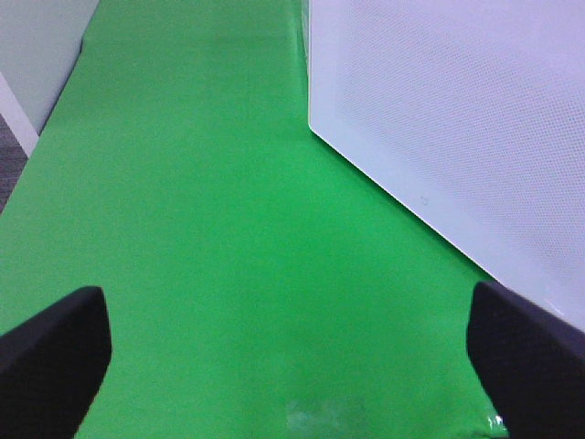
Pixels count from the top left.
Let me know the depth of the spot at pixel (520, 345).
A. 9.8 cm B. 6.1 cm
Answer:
A
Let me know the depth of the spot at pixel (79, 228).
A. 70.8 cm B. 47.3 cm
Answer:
B
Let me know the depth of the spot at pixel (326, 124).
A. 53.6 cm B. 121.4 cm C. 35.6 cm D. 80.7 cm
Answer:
A
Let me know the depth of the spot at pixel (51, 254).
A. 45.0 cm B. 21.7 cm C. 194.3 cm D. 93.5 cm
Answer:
A
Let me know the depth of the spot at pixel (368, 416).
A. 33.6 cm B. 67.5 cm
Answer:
A
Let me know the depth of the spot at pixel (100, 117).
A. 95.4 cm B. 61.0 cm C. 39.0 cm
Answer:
B
